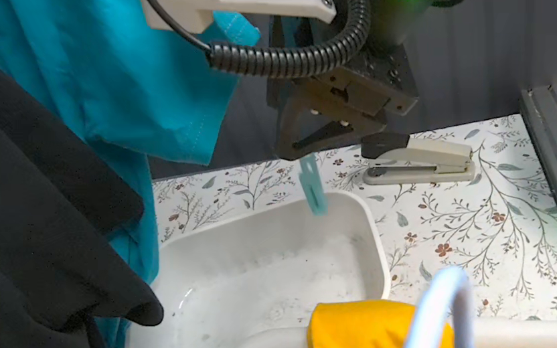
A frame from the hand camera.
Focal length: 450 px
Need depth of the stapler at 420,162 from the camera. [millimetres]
573 millimetres

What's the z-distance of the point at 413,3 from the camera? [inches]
9.3 inches

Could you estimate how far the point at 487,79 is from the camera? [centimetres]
68.3 centimetres

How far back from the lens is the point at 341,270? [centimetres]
48.7 centimetres

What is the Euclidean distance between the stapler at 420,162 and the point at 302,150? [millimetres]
306 millimetres

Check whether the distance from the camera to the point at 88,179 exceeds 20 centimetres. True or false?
true

